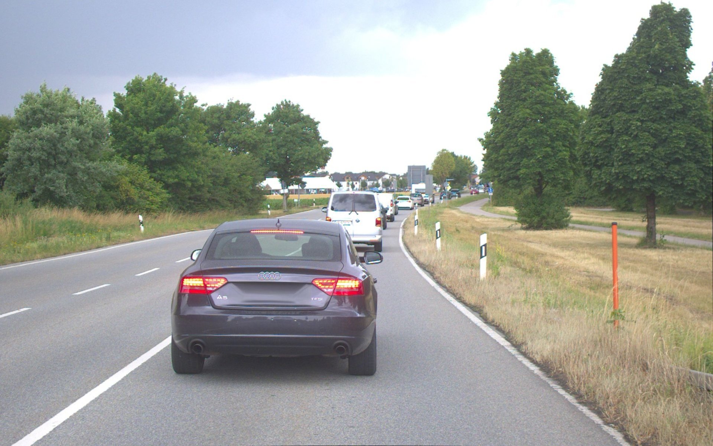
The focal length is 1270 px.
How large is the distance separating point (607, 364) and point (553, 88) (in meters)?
63.0

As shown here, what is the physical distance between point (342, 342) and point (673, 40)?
1803 inches

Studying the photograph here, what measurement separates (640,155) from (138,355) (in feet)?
137

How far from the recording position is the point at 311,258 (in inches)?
420

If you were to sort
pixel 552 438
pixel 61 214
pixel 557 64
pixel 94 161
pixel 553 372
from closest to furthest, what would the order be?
pixel 552 438 → pixel 553 372 → pixel 61 214 → pixel 94 161 → pixel 557 64

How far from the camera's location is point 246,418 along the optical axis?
9.22 m

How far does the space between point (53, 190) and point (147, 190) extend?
698 inches

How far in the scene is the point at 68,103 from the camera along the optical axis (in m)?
59.7

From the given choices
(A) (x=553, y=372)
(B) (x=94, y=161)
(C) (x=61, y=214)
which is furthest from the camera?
(B) (x=94, y=161)

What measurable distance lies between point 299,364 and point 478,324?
694cm

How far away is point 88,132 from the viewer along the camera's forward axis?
59.7m

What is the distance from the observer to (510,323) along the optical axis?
53.4 ft

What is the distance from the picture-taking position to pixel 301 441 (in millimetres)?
8439

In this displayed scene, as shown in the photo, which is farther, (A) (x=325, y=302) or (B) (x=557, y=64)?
(B) (x=557, y=64)

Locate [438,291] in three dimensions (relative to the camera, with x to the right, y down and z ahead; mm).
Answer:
(1532, 1327, 23289)

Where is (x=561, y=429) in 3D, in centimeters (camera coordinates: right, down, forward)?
(146, 147, 895)

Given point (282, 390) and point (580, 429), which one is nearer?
point (580, 429)

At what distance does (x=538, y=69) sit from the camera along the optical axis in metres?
72.7

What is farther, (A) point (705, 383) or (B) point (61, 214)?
(B) point (61, 214)

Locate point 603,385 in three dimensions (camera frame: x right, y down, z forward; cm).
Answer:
(200, 133, 1019)

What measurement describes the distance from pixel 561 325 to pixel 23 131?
2288 inches

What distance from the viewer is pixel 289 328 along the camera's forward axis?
10095mm

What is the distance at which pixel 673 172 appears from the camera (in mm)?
52093
